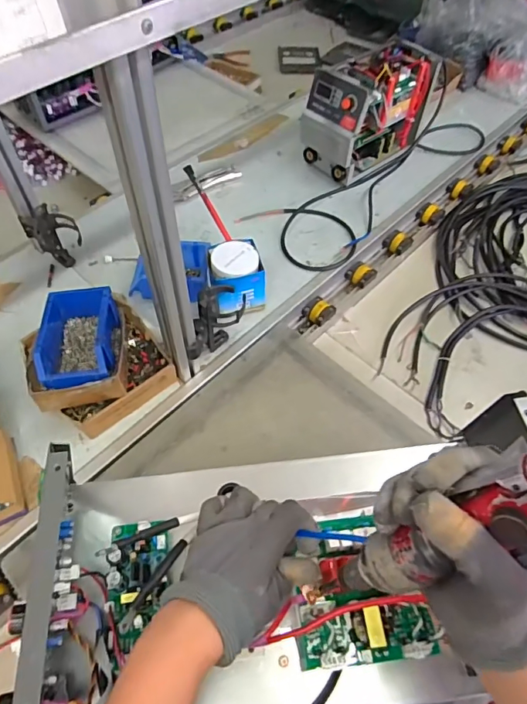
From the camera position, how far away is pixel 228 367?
33.38 inches

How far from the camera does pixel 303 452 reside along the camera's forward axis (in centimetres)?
76.1

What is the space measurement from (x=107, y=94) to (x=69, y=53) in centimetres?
7.3

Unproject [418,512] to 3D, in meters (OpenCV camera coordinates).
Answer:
(0.083, 0.086, 0.246)

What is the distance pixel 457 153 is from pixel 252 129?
574 millimetres

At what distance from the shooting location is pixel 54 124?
124.9 cm

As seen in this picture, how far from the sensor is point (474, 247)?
3.699 ft

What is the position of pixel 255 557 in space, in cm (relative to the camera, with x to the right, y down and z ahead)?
(-0.6, 15.2, 34.1)

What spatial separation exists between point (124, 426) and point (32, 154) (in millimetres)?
1010

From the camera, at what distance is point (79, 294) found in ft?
2.582

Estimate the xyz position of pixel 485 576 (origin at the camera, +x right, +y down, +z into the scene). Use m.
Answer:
(0.111, 0.112, 0.230)

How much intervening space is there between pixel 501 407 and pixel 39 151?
1415 millimetres

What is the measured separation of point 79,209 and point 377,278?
774 millimetres

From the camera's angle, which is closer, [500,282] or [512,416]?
[512,416]

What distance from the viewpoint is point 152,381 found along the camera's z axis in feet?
2.544

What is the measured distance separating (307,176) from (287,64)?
82.2 centimetres

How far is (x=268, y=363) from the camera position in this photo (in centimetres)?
84.2

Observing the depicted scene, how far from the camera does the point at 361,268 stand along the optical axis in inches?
40.42

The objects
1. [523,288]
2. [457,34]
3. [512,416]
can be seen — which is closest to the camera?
[512,416]

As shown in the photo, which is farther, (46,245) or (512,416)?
(46,245)

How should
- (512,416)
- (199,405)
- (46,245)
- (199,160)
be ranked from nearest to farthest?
(512,416) → (199,405) → (46,245) → (199,160)

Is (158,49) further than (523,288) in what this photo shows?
Yes

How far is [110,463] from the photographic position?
71.1cm
